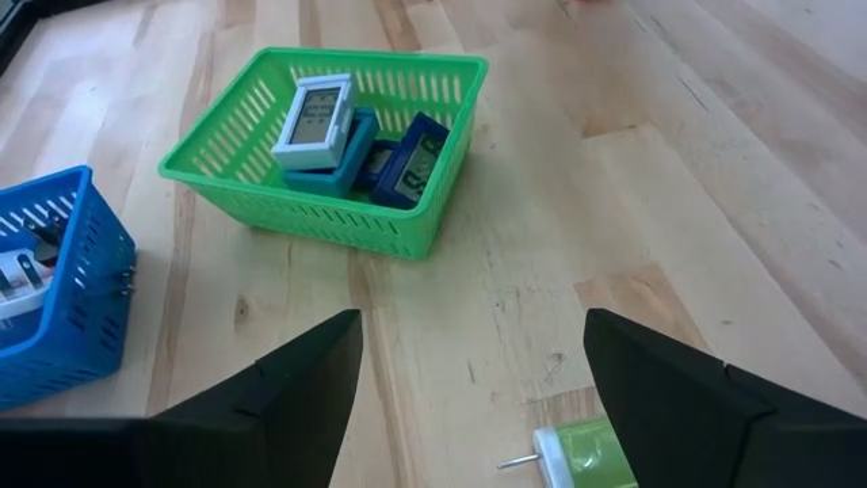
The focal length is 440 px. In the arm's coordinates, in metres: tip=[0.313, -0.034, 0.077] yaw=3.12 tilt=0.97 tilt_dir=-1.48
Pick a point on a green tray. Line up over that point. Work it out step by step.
Green tray: at (221, 161)
Going straight down, the gripper lands at: (497, 416)
Offset right in the image ≈ -0.147 m
Offset up in the image ≈ 0.140 m
Image right, in the arm's axes = (cos(yaw), sin(yaw)) = (cos(3.12), sin(3.12)) = (-1.000, 0.022)
Image up, in the arm's axes = (-sin(yaw), cos(yaw)) = (-0.022, -1.000)
Move = offset right · image right + offset up · image up = -0.147 · (-1.000, 0.022) + 0.140 · (-0.022, -1.000) = (0.144, -0.143) m
New position = tip + move = (0.313, -0.034) + (0.144, -0.143) = (0.457, -0.177) m
Distance to move = √(0.144² + (-0.143)²) = 0.203 m
Lined up before moving (within 0.02 m)? 0.203 ≥ 0.02, so no
